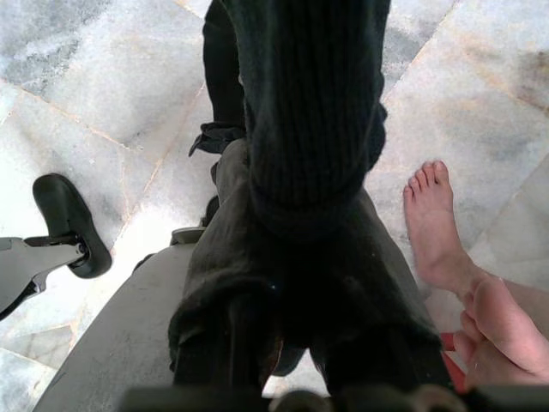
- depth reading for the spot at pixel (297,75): 6.9 cm
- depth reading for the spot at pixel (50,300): 64.8 cm
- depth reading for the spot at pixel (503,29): 60.7 cm
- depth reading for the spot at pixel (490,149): 64.2 cm
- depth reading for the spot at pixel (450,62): 60.7 cm
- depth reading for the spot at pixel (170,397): 5.8 cm
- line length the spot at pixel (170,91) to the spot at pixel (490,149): 58.4 cm
